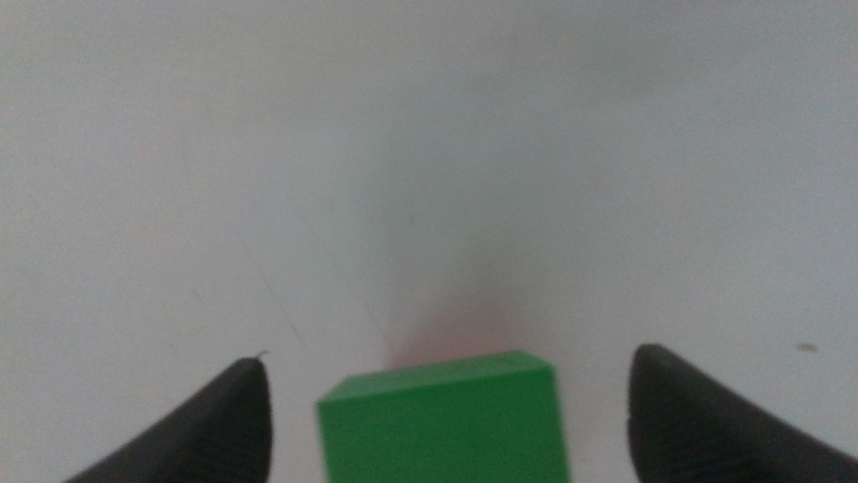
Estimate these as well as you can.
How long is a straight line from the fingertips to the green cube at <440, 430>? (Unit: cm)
approx 0.8 centimetres
